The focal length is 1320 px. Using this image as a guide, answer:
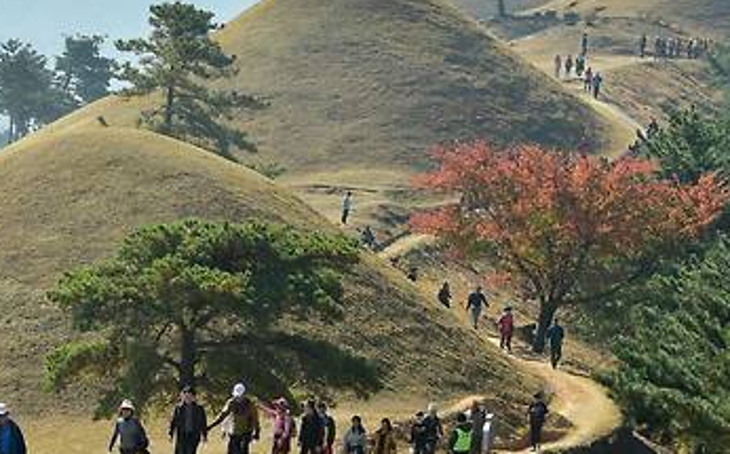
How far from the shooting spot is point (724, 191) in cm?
6026

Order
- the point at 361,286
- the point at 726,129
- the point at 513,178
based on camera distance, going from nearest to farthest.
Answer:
1. the point at 361,286
2. the point at 513,178
3. the point at 726,129

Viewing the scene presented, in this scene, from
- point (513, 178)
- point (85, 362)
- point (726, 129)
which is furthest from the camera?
point (726, 129)

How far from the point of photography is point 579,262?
185 ft

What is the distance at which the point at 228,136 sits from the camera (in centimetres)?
7617

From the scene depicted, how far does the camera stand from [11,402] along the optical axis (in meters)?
39.5

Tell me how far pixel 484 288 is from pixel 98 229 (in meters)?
26.5

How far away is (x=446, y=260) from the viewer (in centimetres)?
7163

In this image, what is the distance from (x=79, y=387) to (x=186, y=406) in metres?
14.3

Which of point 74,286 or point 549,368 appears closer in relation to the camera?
point 74,286

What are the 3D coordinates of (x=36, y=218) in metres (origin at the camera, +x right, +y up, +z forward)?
(-12.79, 0.33, 50.95)

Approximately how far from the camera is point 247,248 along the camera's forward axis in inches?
1281

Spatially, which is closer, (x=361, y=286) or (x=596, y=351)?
(x=361, y=286)

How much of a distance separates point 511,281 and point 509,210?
4.64 metres

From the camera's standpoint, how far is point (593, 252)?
56594 millimetres

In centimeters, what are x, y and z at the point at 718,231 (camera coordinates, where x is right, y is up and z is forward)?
(1613, -18, 6063)

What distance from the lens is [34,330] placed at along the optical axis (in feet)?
142

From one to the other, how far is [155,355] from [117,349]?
38.7 inches

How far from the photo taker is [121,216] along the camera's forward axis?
5048cm

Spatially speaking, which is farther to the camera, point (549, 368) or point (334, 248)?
point (549, 368)

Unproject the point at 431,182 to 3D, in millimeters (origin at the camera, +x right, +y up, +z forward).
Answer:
(3335, 2232, 66212)

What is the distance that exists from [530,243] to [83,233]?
61.0 feet

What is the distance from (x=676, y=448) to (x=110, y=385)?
2029cm
